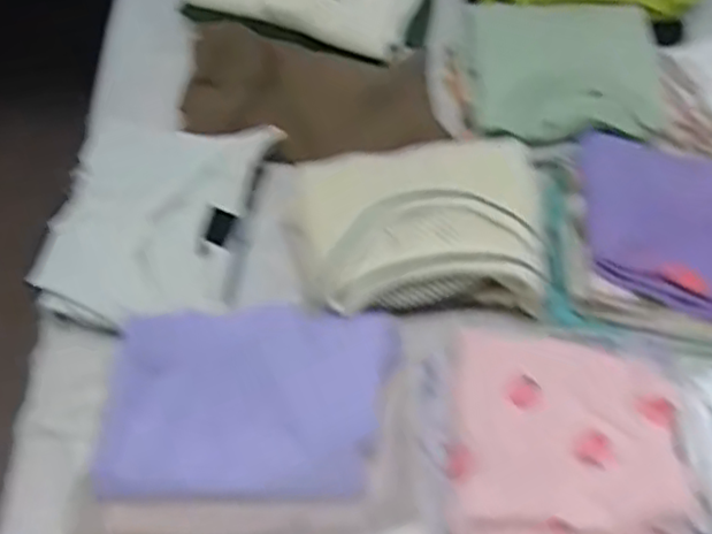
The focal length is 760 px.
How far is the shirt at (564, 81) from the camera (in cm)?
77.0
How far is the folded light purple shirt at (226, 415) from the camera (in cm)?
58.0
